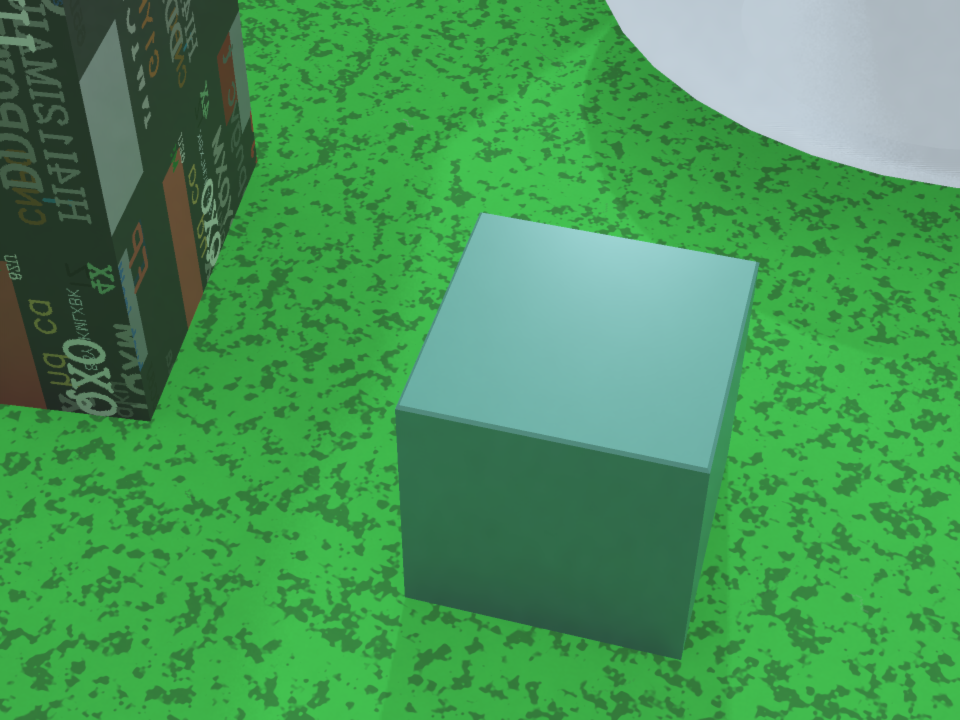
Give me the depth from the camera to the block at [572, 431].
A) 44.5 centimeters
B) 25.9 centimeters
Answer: B
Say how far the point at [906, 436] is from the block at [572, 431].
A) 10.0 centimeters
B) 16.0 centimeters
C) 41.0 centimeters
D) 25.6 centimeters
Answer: A
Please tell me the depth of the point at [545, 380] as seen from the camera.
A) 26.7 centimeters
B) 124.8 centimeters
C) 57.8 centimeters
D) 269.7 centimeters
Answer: A
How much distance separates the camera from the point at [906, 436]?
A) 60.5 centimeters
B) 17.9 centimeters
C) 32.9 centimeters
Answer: C
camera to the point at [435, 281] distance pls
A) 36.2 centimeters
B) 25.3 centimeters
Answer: A
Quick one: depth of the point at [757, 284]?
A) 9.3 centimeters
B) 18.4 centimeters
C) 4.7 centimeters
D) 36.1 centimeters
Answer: D
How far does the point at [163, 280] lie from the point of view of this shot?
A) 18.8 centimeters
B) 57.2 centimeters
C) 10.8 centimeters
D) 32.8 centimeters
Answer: D
